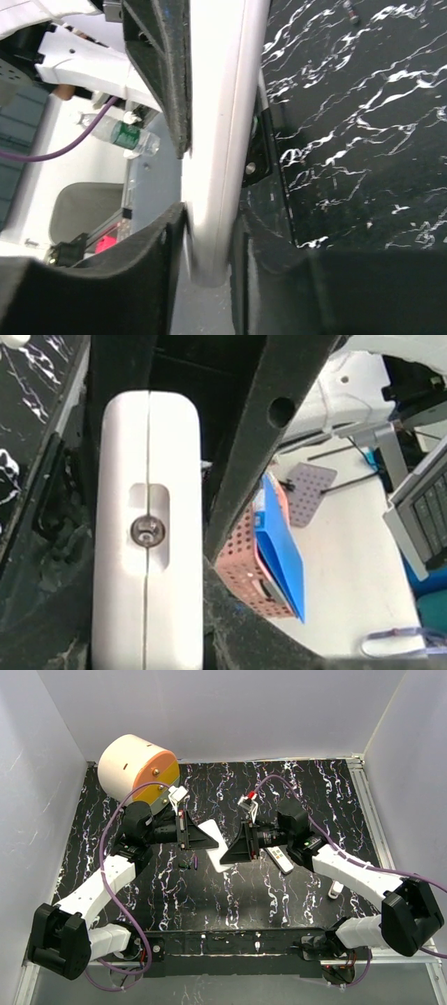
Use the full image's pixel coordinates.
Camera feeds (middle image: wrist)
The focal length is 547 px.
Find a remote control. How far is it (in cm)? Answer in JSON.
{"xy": [148, 558], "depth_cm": 8.1}
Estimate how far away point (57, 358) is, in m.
0.659
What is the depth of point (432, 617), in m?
2.418
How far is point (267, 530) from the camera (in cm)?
87.1
